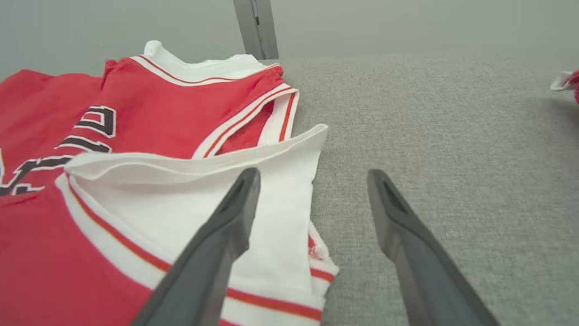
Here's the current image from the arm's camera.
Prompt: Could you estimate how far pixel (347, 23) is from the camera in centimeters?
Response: ~55.6 centimeters.

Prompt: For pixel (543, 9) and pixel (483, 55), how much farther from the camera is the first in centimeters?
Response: ~19.1 centimeters.

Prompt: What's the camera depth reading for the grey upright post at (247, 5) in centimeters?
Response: ~56.8 centimeters.

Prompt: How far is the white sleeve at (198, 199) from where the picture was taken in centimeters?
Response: ~15.3 centimeters.

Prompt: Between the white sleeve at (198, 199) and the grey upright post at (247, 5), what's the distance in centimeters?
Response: ~54.5 centimeters.

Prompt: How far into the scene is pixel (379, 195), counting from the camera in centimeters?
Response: ~9.3 centimeters.

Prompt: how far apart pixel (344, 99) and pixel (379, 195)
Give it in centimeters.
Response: ~15.8 centimeters.

